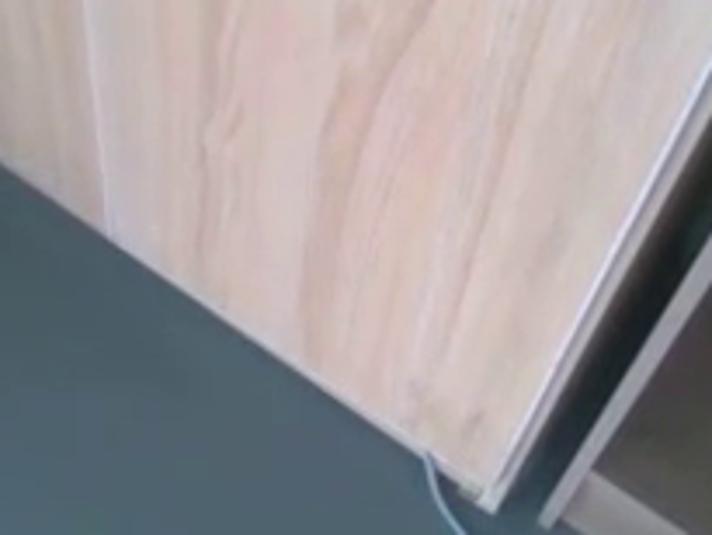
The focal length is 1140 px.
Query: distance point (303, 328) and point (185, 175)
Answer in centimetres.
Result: 17.1
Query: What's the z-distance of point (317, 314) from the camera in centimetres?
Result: 97.9
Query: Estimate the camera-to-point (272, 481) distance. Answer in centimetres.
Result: 106.8
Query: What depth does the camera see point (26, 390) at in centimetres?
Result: 107.1
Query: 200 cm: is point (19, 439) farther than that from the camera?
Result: Nope
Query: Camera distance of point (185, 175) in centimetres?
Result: 95.0
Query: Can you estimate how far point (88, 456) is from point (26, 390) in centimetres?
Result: 9.1
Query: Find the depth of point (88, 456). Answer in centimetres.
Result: 104.7
